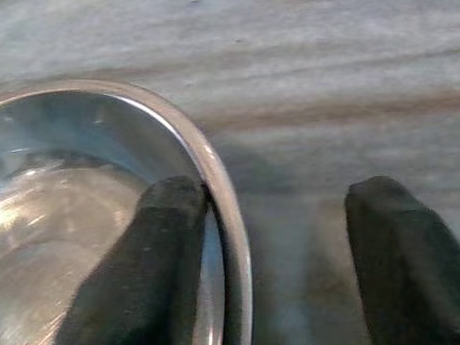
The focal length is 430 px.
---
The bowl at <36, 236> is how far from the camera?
15.1 cm
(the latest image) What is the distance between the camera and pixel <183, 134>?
10.4 cm
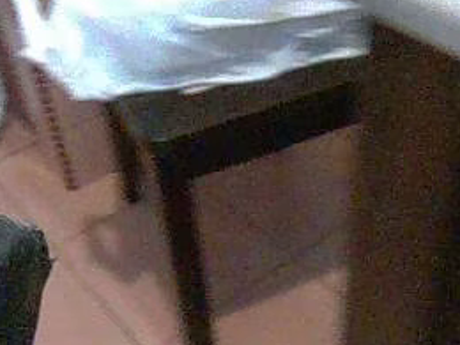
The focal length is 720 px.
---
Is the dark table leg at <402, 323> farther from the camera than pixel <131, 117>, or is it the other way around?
pixel <131, 117>
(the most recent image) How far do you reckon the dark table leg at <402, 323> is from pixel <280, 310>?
60.8 cm
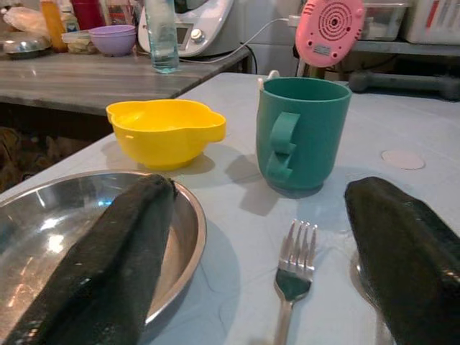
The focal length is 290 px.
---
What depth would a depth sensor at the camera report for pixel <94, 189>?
23.6 cm
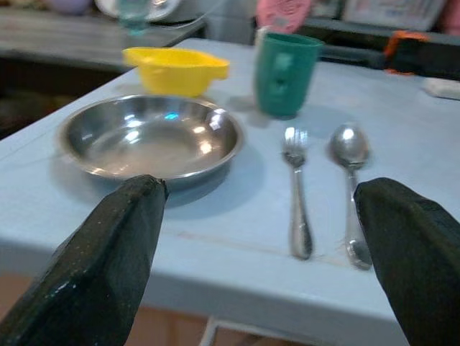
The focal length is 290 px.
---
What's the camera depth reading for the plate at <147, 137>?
29.5 cm
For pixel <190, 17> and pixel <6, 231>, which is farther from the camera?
pixel <190, 17>
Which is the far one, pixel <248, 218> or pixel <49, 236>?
pixel <248, 218>
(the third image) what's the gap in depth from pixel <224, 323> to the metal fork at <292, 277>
2.6 cm
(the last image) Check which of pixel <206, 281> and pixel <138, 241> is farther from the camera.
pixel <206, 281>
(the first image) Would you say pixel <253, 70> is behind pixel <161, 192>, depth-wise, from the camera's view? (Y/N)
Y
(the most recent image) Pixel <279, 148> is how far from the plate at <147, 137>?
13.6 cm
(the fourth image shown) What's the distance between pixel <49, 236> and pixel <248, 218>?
13.2 cm
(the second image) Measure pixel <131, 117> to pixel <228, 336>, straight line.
40.7 cm
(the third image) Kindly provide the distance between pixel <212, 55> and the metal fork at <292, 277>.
80.0 cm
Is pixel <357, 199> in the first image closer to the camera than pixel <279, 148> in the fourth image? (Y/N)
Y
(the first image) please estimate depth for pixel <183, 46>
17.0 cm
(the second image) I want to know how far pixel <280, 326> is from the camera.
98.7 cm
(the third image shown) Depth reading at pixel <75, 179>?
23.0 cm
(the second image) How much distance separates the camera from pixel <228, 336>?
98.1 cm
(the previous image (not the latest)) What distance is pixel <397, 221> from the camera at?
7.2 cm
